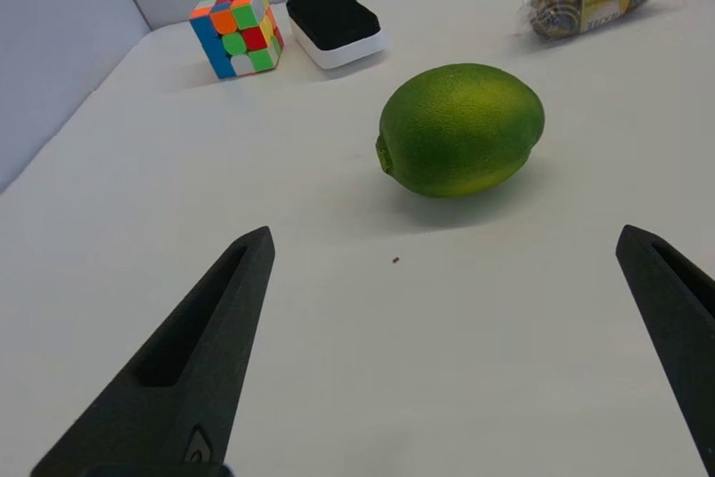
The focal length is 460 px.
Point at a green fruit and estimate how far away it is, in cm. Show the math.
Pixel: (462, 129)
Edge pixels: (378, 130), (543, 130)
Apparent size = 543 − 378 = 165 px
Real size ≈ 8.4 cm
Depth = focal length × real size ÷ apparent size = 460 × 8.4 ÷ 165 = 23.4 cm
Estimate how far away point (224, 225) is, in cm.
27.8
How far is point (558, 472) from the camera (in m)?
0.16
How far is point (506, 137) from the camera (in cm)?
22.1
